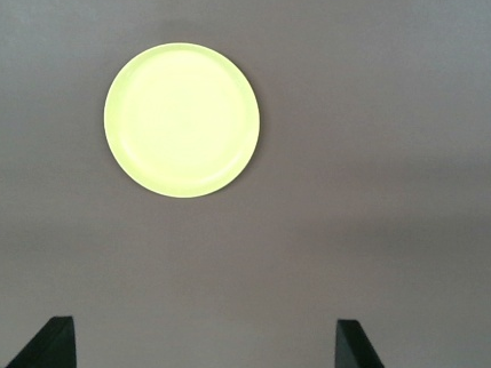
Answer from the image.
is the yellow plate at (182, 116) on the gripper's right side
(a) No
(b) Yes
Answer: (a) No
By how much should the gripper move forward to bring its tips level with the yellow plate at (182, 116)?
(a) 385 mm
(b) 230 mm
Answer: (a) 385 mm
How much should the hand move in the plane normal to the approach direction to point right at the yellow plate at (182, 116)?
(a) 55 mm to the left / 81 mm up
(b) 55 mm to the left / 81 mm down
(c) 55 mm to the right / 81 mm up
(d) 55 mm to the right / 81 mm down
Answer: (a) 55 mm to the left / 81 mm up
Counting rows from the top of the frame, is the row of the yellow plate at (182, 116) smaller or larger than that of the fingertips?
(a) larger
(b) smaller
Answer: (b) smaller
